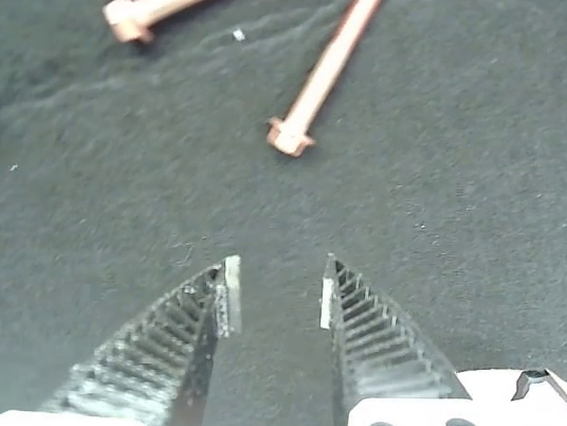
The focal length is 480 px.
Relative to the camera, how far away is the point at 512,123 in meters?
0.200

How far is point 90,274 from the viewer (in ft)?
0.719

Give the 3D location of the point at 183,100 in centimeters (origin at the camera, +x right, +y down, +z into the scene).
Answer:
(-4.0, -4.5, 19.0)

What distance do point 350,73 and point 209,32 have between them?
56 millimetres

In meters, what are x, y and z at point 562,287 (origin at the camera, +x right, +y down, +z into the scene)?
(0.133, 0.035, 0.232)

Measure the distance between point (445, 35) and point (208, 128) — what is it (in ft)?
0.325

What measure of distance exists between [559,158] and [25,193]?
22.7 cm

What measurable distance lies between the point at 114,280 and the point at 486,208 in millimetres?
170

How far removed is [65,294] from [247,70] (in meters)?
0.132

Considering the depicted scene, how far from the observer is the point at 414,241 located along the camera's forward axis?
8.62 inches

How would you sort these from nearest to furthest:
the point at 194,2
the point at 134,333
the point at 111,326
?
the point at 134,333, the point at 194,2, the point at 111,326

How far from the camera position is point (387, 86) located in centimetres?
19.2

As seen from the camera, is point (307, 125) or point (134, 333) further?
point (307, 125)

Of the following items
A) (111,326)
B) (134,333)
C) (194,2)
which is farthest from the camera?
(111,326)

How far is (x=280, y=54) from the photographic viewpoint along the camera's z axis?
0.185 m

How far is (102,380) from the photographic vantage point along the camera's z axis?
0.086 metres

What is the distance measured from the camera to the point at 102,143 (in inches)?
7.72

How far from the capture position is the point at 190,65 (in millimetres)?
185

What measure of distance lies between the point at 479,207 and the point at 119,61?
0.162 metres

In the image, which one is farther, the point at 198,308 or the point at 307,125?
the point at 307,125

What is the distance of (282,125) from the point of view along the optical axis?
0.190 metres

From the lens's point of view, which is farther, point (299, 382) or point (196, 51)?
point (299, 382)

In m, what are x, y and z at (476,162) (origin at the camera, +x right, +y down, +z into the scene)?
(0.082, -0.021, 0.206)
